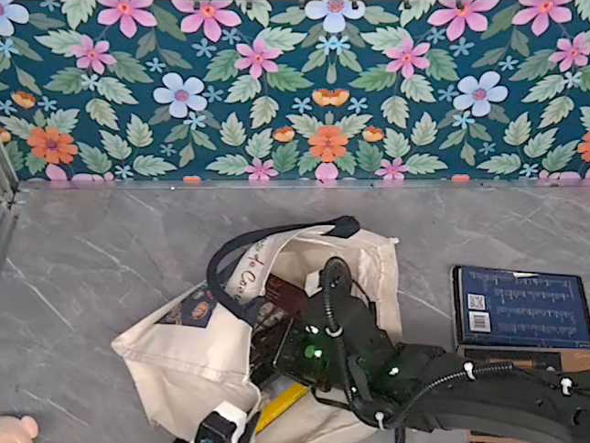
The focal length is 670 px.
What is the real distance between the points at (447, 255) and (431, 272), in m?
0.047
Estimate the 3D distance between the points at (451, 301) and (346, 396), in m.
0.408
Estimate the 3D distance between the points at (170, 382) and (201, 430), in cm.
24.0
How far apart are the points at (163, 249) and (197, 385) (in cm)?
36.8
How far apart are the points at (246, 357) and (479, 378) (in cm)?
25.0
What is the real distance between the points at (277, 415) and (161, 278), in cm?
32.2
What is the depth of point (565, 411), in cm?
52.4
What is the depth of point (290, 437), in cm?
89.1
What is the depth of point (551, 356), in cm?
97.8
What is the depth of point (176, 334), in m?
0.845
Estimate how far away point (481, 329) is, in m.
1.011
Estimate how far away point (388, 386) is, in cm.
66.6
